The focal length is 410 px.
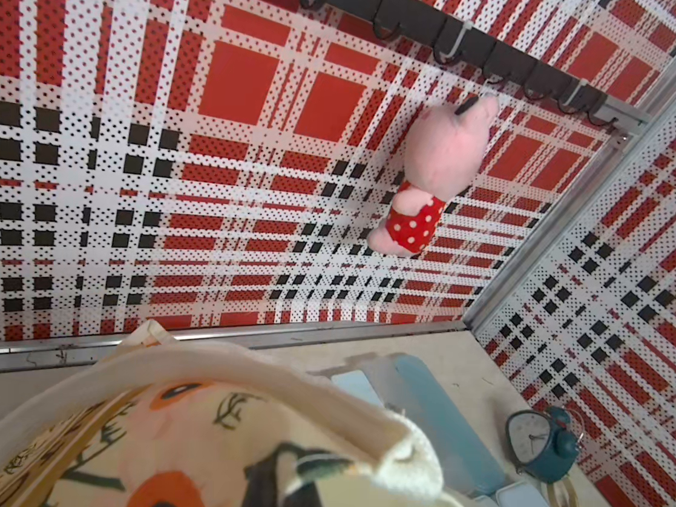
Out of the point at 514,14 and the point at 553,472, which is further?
the point at 553,472

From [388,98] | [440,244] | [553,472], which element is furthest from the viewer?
[440,244]

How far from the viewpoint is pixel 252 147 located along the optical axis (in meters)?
0.460

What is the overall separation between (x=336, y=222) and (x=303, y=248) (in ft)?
0.202

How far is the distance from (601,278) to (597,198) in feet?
0.442

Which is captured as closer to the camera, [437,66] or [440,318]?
[437,66]

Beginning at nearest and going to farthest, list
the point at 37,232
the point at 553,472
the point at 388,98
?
the point at 37,232 → the point at 388,98 → the point at 553,472

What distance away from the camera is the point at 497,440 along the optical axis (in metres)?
0.708

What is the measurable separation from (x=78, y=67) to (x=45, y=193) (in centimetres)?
12.9

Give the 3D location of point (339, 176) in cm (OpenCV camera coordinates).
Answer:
(-0.2, -9.6, 55.8)

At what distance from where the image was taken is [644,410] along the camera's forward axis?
0.759 meters

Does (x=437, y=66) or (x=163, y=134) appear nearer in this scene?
(x=163, y=134)

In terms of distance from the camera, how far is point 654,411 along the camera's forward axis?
74.9cm

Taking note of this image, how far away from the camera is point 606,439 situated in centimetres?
79.7

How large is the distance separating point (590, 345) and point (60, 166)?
34.94 inches

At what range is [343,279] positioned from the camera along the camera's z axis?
0.726 meters

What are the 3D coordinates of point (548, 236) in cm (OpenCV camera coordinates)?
(39.6, -3.0, 86.3)

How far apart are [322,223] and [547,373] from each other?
0.570m

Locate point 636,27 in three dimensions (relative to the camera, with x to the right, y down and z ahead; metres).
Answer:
(0.396, -0.287, 0.625)

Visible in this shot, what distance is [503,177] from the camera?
723mm

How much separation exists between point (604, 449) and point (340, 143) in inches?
27.82

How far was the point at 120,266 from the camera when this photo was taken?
479 millimetres

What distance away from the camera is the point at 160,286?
53.4cm
